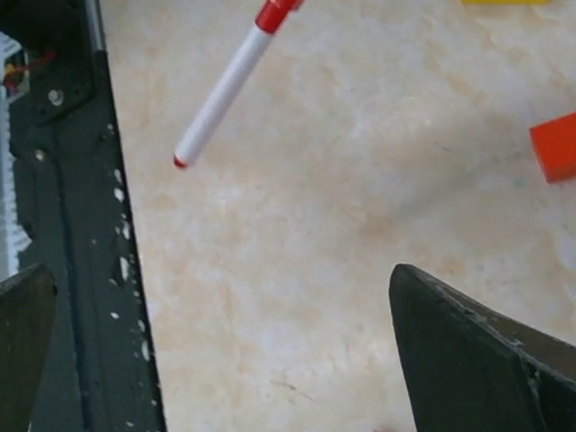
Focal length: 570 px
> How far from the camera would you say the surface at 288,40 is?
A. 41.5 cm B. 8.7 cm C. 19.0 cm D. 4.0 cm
A.
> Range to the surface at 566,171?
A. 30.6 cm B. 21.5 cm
A.
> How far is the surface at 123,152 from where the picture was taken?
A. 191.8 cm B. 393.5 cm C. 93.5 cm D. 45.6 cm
D.
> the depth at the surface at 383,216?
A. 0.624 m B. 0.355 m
B.
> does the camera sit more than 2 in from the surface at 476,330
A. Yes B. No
A.
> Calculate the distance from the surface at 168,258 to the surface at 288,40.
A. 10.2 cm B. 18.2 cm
B.
